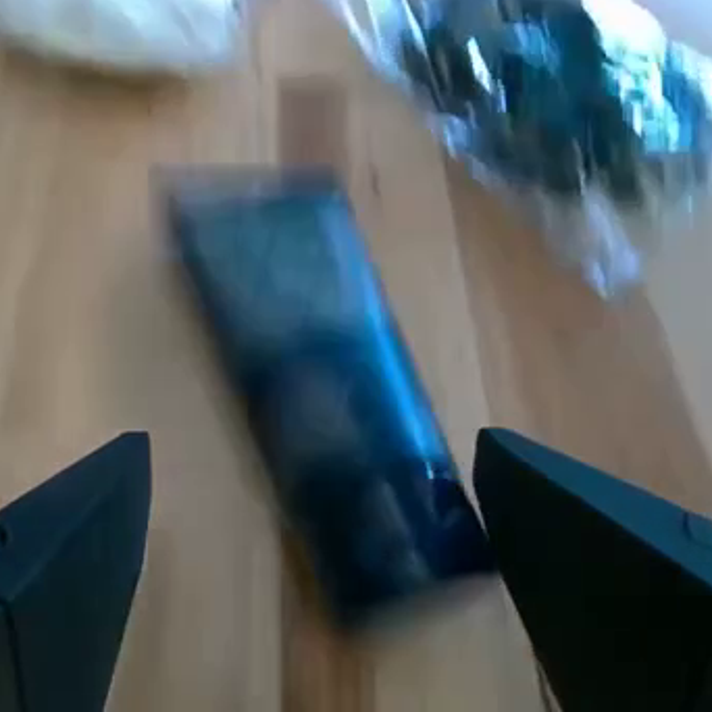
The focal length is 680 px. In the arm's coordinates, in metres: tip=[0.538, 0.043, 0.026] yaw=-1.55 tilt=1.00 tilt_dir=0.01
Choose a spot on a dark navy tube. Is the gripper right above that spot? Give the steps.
Dark navy tube: at (325, 388)
Going straight down, the gripper lands at: (325, 454)
Offset right in the image ≈ 0.000 m
Offset up in the image ≈ 0.013 m
Image right, in the arm's axes = (cos(yaw), sin(yaw)) = (cos(-1.55), sin(-1.55)) = (0.021, -1.000)
Image up, in the arm's axes = (-sin(yaw), cos(yaw)) = (1.000, 0.021)
Move = offset right × image right + offset up × image up = 0.000 × (0.021, -1.000) + 0.013 × (1.000, 0.021) = (0.013, 0.000) m
Target = tip + move = (0.538, 0.043) + (0.013, 0.000) = (0.551, 0.043) m
Length of the move = √(0.013² + 0.000²) = 0.013 m
Lined up (within 0.02 m)? 0.013 < 0.02, so yes
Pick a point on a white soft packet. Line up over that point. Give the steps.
White soft packet: at (51, 5)
Going straight down, the gripper lands at: (325, 454)
Offset right in the image ≈ -0.066 m
Offset up in the image ≈ 0.125 m
Image right, in the arm's axes = (cos(yaw), sin(yaw)) = (cos(-1.55), sin(-1.55)) = (0.021, -1.000)
Image up, in the arm's axes = (-sin(yaw), cos(yaw)) = (1.000, 0.021)
Move = offset right × image right + offset up × image up = -0.066 × (0.021, -1.000) + 0.125 × (1.000, 0.021) = (0.124, 0.069) m
Target = tip + move = (0.538, 0.043) + (0.124, 0.069) = (0.662, 0.112) m
Length of the move = √(0.124² + 0.069²) = 0.142 m
Already lined up (within 0.02 m)? 0.142 ≥ 0.02, so no
